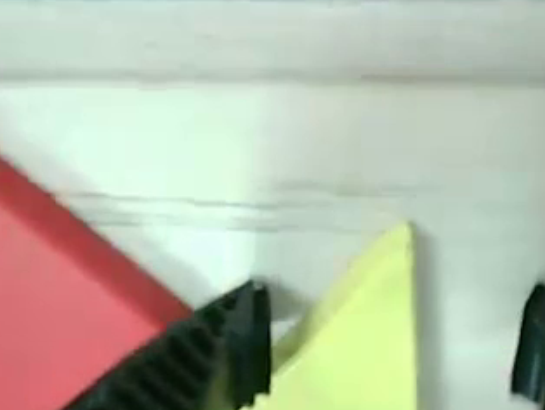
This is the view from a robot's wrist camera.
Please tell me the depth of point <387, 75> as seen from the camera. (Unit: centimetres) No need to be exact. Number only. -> 10
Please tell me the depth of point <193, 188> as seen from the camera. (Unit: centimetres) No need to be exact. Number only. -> 11
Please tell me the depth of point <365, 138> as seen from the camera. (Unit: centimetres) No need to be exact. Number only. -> 11
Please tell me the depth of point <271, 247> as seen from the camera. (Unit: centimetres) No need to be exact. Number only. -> 12
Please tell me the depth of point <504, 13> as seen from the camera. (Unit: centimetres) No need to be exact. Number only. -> 9
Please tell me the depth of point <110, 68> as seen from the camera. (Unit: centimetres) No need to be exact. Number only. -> 10
